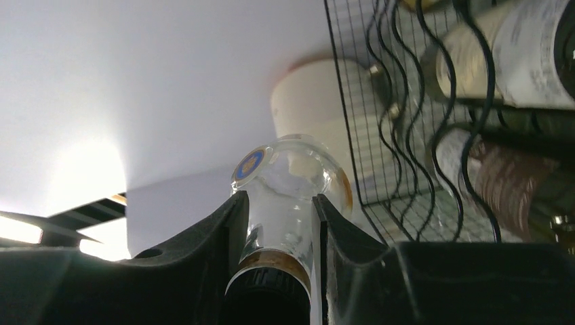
does the spot at pixel (533, 41) sit closer to the lens than the spot at pixel (135, 221) does Answer: Yes.
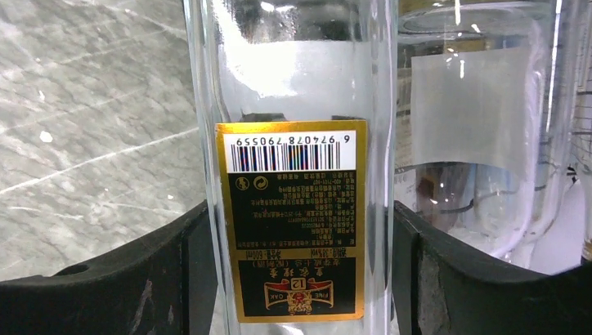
does the spot at pixel (41, 305) sit closer to the lens than the spot at pixel (331, 171) does Answer: Yes.
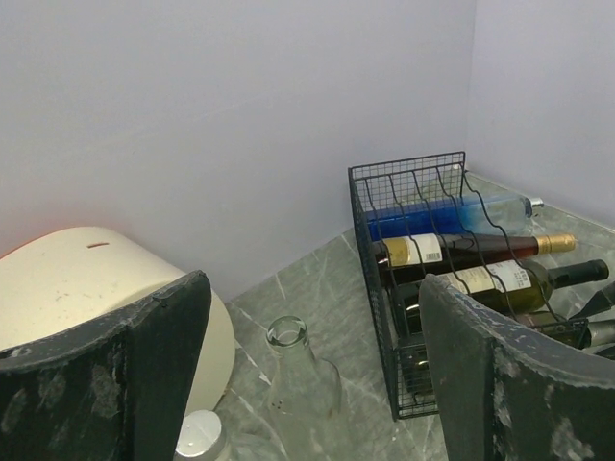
does the spot at pixel (566, 65) sit closer to the lens than the spot at pixel (481, 406) does Answer: No.
